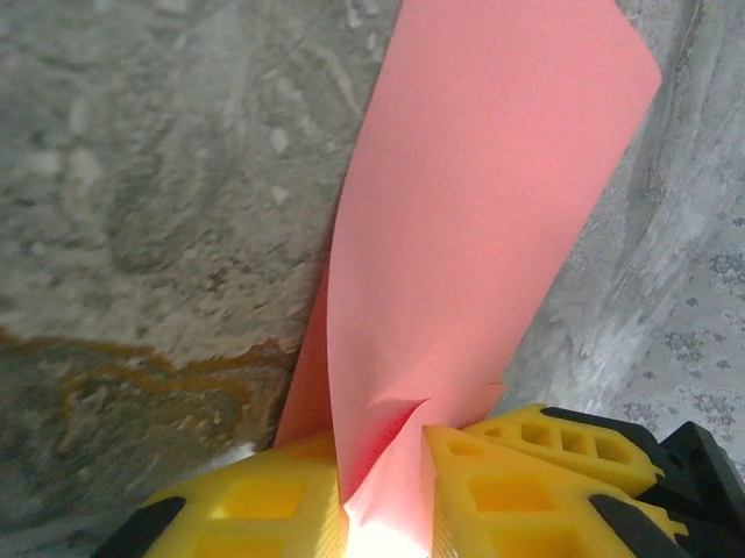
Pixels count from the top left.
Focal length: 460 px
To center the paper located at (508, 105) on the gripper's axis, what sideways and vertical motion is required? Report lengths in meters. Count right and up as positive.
[0.023, 0.064]

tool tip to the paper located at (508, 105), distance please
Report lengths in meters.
0.072

